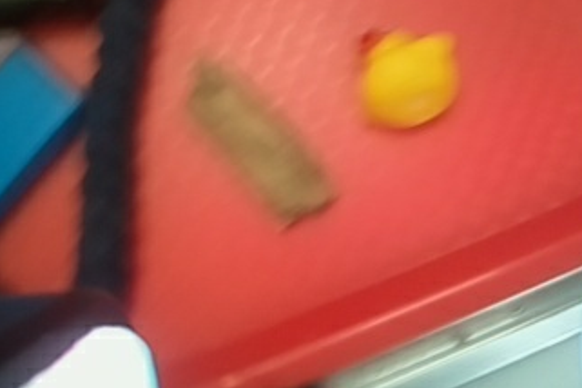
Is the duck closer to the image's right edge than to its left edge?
Yes.
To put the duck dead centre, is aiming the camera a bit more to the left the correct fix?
No.
